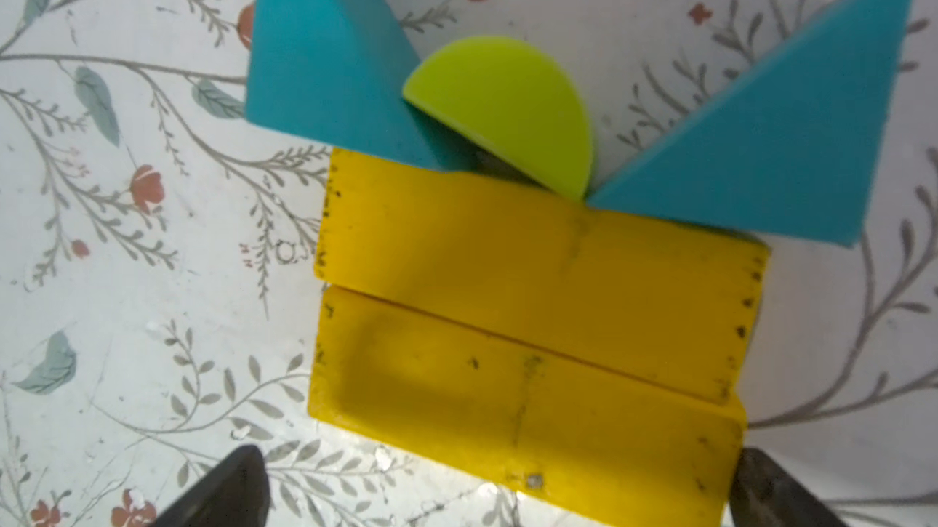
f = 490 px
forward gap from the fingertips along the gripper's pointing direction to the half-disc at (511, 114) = 0.018 m
